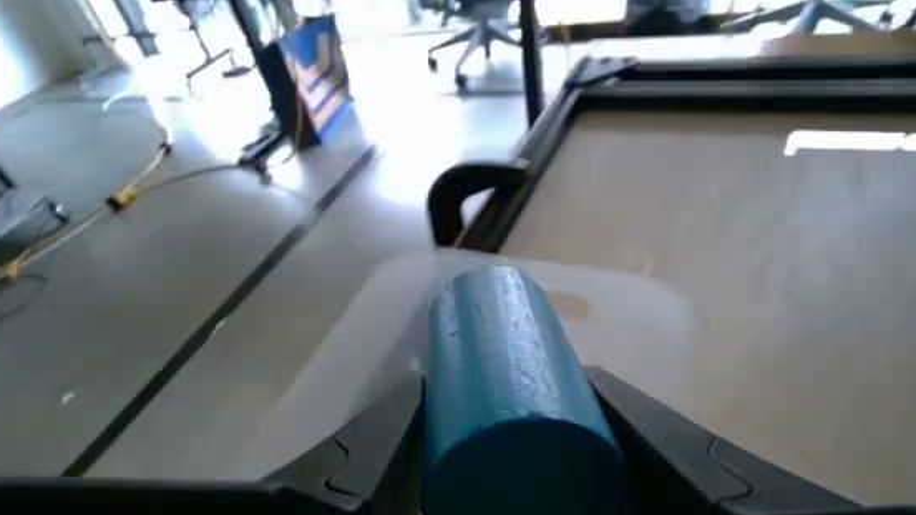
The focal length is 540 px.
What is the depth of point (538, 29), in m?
1.98
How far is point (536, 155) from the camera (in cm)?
44.2
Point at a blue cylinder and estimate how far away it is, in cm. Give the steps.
Position in the image: (521, 482)
Endpoints: (427, 421), (604, 421)
Span in the image = 604 - 427 = 177 px
Actual span ≈ 2.6 cm
Depth = focal length * actual span / span in the image = 540 * 2.6 / 177 = 7.9 cm
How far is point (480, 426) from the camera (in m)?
0.07
